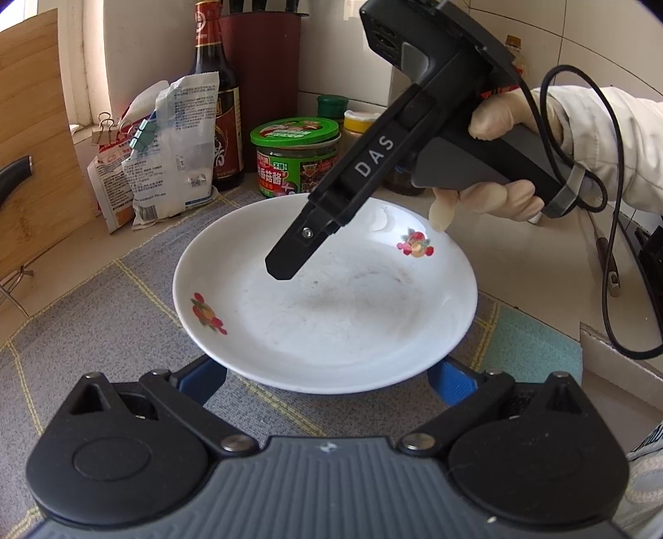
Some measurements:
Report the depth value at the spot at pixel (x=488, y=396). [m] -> That's 0.077 m.
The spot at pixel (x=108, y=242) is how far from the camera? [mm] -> It's 285 mm away.
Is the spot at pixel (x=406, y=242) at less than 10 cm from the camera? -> No.
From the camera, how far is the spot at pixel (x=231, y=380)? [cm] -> Its depth is about 18.4 cm.
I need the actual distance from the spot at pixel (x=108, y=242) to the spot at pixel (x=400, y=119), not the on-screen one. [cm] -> Estimated: 32.8 cm.
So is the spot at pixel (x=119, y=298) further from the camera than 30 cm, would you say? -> No.
